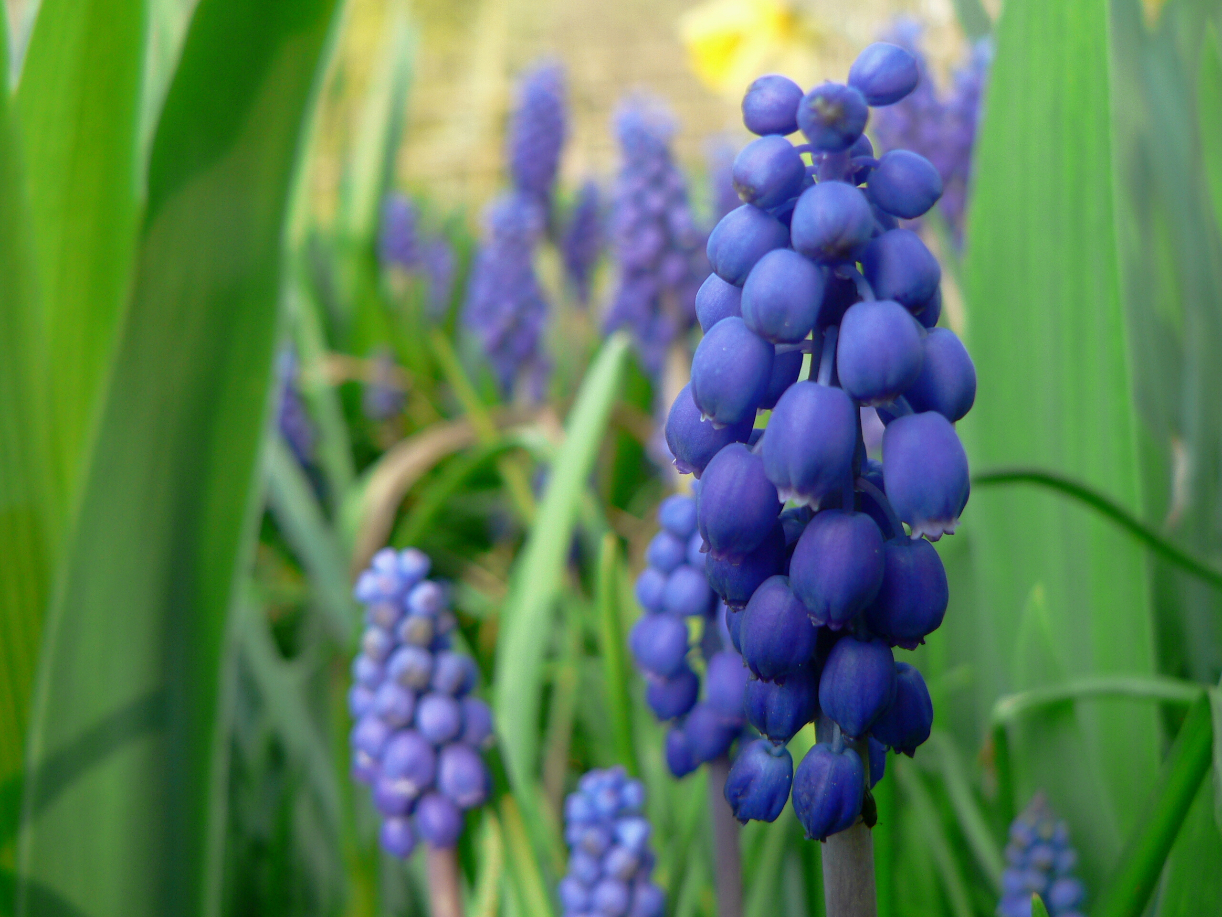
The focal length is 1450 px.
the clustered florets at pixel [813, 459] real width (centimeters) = 1.9
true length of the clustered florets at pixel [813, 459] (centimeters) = 4.9
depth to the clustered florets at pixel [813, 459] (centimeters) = 9.1
